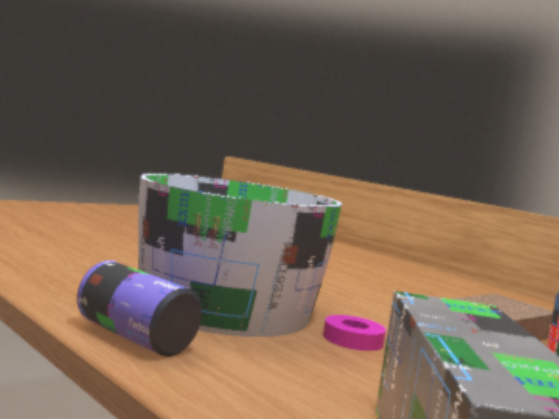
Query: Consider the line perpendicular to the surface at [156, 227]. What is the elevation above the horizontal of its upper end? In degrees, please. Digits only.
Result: 6
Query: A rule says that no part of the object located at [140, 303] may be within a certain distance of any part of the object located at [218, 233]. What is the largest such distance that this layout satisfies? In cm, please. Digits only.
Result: 2.8
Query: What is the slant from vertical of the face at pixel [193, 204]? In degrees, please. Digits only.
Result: 2
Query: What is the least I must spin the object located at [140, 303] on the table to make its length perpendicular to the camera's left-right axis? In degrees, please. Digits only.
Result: 53
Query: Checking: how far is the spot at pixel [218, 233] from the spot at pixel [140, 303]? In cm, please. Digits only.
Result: 11.7
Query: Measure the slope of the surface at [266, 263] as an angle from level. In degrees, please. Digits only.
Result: 83
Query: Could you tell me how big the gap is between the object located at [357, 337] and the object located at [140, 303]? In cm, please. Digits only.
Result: 16.8
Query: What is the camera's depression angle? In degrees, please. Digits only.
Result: 6
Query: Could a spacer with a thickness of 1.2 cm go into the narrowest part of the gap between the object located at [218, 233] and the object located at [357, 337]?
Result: yep
